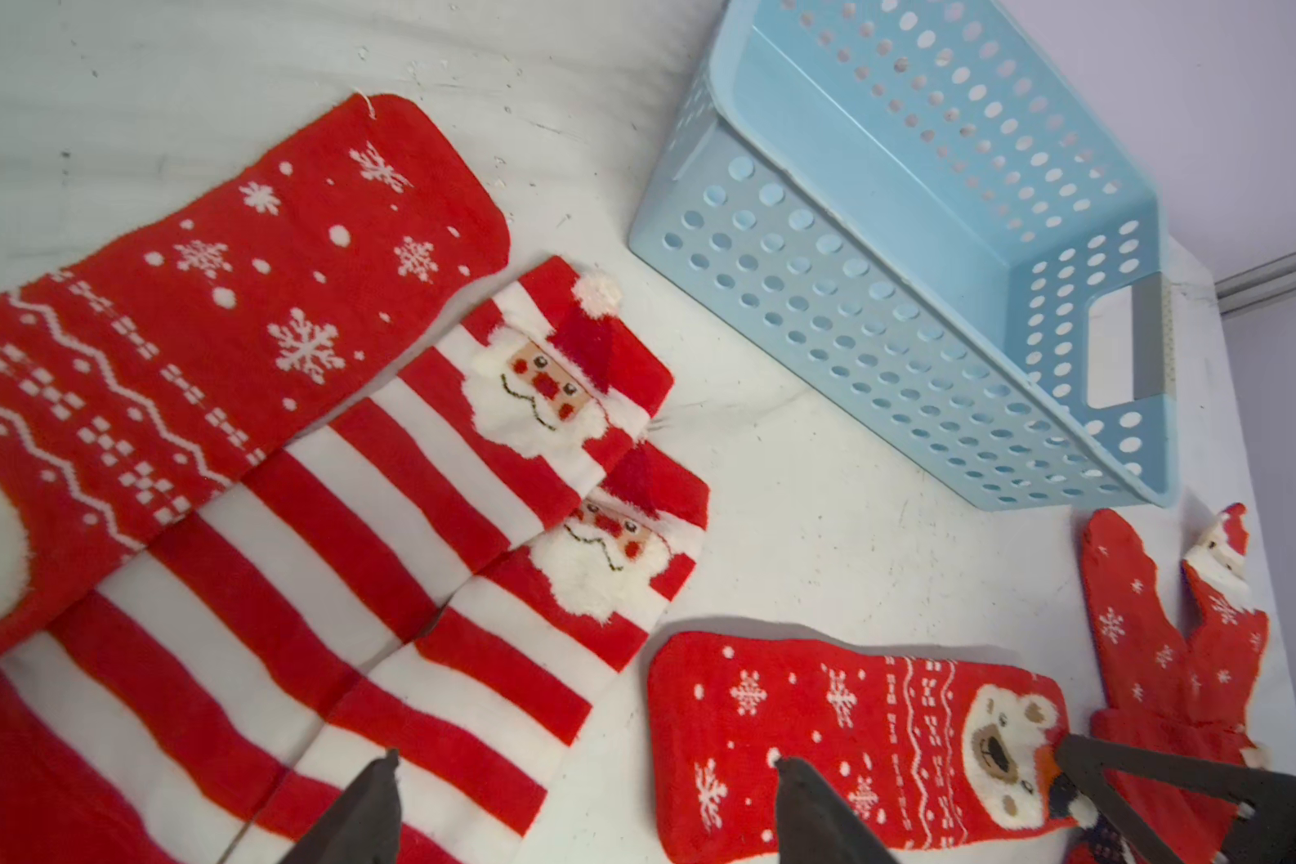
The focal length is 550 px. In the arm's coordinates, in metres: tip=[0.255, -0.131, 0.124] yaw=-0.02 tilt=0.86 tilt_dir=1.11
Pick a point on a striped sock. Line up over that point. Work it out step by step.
Striped sock: at (479, 700)
Going straight down, the gripper lands at: (465, 727)
Offset right in the image ≈ 0.004 m
Offset up in the image ≈ 0.008 m
Image right, in the arm's axes = (cos(yaw), sin(yaw)) = (cos(-0.02), sin(-0.02)) = (1.000, -0.020)
Image up, in the arm's axes = (-sin(yaw), cos(yaw)) = (0.020, 1.000)
Move = offset right * image right + offset up * image up = 0.004 * (1.000, -0.020) + 0.008 * (0.020, 1.000) = (0.004, 0.008) m
Goal = tip + move = (0.255, -0.131) + (0.004, 0.008) = (0.259, -0.123) m
Length of the move = sqrt(0.004^2 + 0.008^2) = 0.009 m
Lined up before moving (within 0.02 m)? 0.009 < 0.02, so yes
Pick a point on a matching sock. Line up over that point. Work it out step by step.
Matching sock: at (146, 717)
Going straight down, the gripper lands at: (465, 727)
Offset right in the image ≈ -0.087 m
Offset up in the image ≈ 0.006 m
Image right, in the arm's axes = (cos(yaw), sin(yaw)) = (cos(-0.02), sin(-0.02)) = (1.000, -0.020)
Image up, in the arm's axes = (-sin(yaw), cos(yaw)) = (0.020, 1.000)
Move = offset right * image right + offset up * image up = -0.087 * (1.000, -0.020) + 0.006 * (0.020, 1.000) = (-0.087, 0.008) m
Goal = tip + move = (0.255, -0.131) + (-0.087, 0.008) = (0.168, -0.123) m
Length of the move = sqrt((-0.087)^2 + 0.008^2) = 0.087 m
Lined up before moving (within 0.02 m)? 0.087 >= 0.02, so no
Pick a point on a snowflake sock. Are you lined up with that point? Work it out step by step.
Snowflake sock: at (76, 407)
Going straight down, the gripper lands at: (465, 727)
Offset right in the image ≈ -0.117 m
Offset up in the image ≈ 0.086 m
Image right, in the arm's axes = (cos(yaw), sin(yaw)) = (cos(-0.02), sin(-0.02)) = (1.000, -0.020)
Image up, in the arm's axes = (-sin(yaw), cos(yaw)) = (0.020, 1.000)
Move = offset right * image right + offset up * image up = -0.117 * (1.000, -0.020) + 0.086 * (0.020, 1.000) = (-0.115, 0.088) m
Goal = tip + move = (0.255, -0.131) + (-0.115, 0.088) = (0.140, -0.043) m
Length of the move = sqrt((-0.115)^2 + 0.088^2) = 0.145 m
Lined up (within 0.02 m)? 0.145 >= 0.02, so no
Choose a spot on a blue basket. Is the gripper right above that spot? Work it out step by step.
Blue basket: at (898, 206)
Going straight down, the gripper lands at: (465, 727)
Offset right in the image ≈ 0.262 m
Offset up in the image ≈ 0.281 m
Image right, in the arm's axes = (cos(yaw), sin(yaw)) = (cos(-0.02), sin(-0.02)) = (1.000, -0.020)
Image up, in the arm's axes = (-sin(yaw), cos(yaw)) = (0.020, 1.000)
Move = offset right * image right + offset up * image up = 0.262 * (1.000, -0.020) + 0.281 * (0.020, 1.000) = (0.268, 0.276) m
Goal = tip + move = (0.255, -0.131) + (0.268, 0.276) = (0.523, 0.145) m
Length of the move = sqrt(0.268^2 + 0.276^2) = 0.385 m
Lined up (within 0.02 m)? 0.385 >= 0.02, so no
